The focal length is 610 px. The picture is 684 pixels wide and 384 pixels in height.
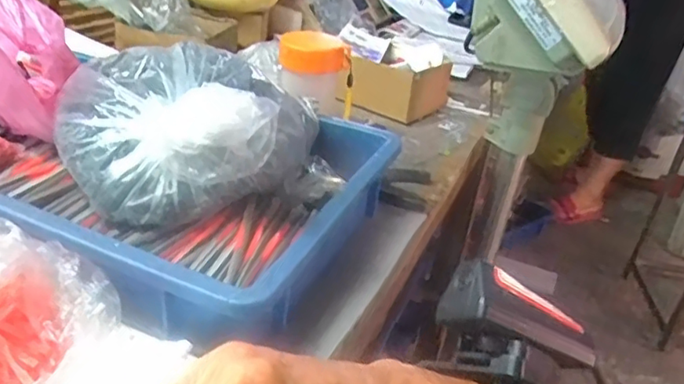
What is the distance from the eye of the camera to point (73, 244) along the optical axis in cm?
39.7

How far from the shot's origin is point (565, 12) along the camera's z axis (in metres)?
0.564

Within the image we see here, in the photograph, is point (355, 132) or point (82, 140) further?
point (355, 132)

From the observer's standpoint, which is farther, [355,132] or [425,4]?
[425,4]

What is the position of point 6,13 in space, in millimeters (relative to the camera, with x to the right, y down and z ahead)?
(-241, -128, 435)

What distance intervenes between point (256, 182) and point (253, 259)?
0.203ft

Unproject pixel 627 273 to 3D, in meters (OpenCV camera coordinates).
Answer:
(0.792, 0.225, 1.683)

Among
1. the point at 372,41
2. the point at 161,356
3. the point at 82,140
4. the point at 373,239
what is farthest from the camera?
the point at 372,41

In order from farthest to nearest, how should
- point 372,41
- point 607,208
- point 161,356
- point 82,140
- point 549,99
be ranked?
1. point 607,208
2. point 372,41
3. point 549,99
4. point 82,140
5. point 161,356

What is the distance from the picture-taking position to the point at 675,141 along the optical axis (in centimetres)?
203.5

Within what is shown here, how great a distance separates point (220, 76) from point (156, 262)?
0.173m

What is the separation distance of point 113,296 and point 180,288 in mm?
64

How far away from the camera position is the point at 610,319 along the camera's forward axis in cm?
156.3

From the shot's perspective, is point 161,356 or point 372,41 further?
point 372,41

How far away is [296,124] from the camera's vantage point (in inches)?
19.84

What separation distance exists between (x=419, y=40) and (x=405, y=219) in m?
0.720

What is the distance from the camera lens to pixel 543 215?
1.860 meters

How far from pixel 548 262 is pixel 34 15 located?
1595mm

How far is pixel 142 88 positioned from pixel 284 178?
134 millimetres

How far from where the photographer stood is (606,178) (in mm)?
2045

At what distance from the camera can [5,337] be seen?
1.271 ft

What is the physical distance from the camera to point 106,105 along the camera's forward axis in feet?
1.454

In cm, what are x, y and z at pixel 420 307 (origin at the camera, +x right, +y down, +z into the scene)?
(17.0, 25.0, 130.7)
